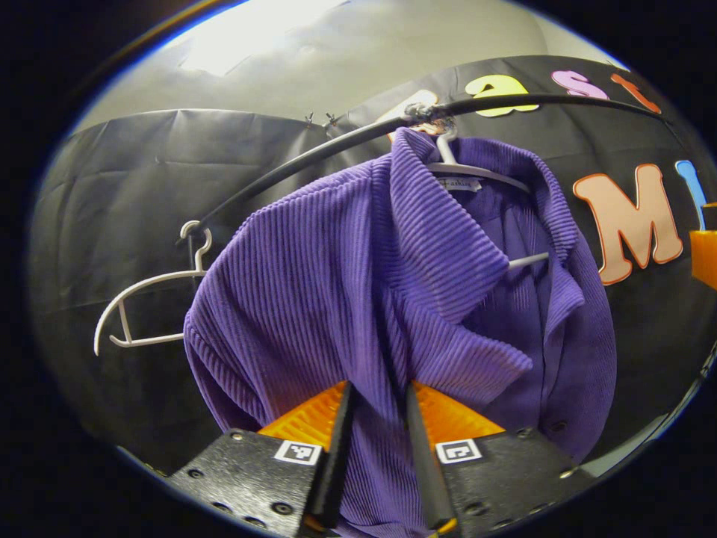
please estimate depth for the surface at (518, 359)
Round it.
approx. 9 cm

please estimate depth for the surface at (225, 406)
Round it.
approx. 11 cm

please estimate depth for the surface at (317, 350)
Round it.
approx. 12 cm

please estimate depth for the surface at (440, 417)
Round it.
approx. 8 cm

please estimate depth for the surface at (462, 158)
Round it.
approx. 16 cm

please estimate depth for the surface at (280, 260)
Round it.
approx. 11 cm

